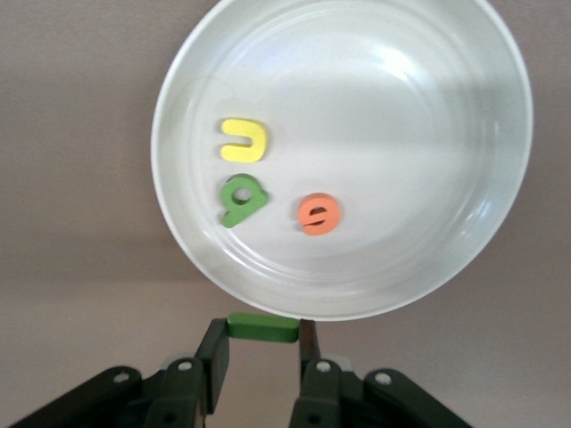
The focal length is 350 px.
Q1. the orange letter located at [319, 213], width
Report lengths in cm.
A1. ~2.5 centimetres.

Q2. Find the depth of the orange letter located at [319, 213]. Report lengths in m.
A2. ~0.209 metres.

